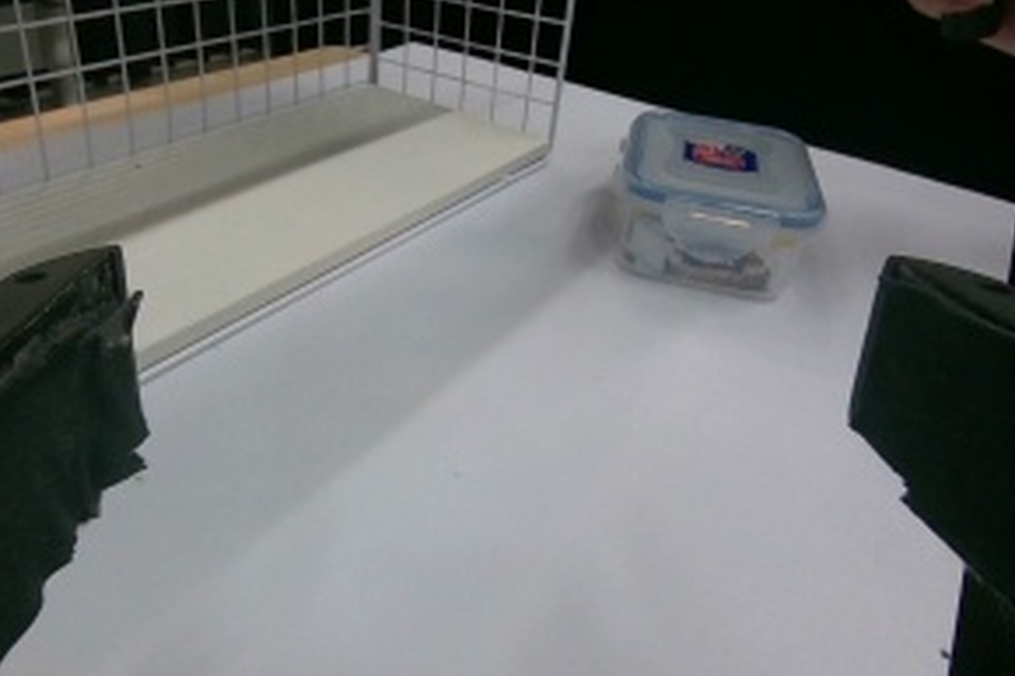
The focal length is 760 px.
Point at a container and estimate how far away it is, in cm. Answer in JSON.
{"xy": [712, 201], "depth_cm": 34.8}
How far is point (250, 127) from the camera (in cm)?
48.2
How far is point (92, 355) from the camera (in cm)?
8.0
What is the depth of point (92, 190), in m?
0.389
